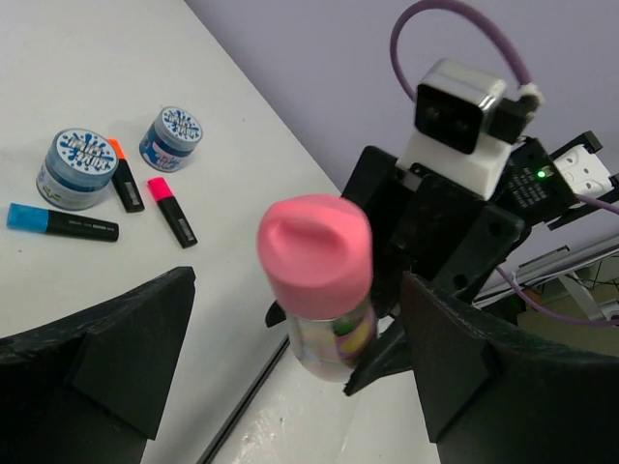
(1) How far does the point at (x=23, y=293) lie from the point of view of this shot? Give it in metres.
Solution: 0.359 metres.
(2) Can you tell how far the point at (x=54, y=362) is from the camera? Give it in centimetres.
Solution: 7.0 centimetres.
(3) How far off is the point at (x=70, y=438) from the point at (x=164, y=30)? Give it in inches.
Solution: 32.1 inches.
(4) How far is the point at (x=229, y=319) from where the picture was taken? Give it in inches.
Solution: 19.8 inches.
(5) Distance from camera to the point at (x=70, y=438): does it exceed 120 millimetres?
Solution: No.
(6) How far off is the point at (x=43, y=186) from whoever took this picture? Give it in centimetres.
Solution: 40.6 centimetres.
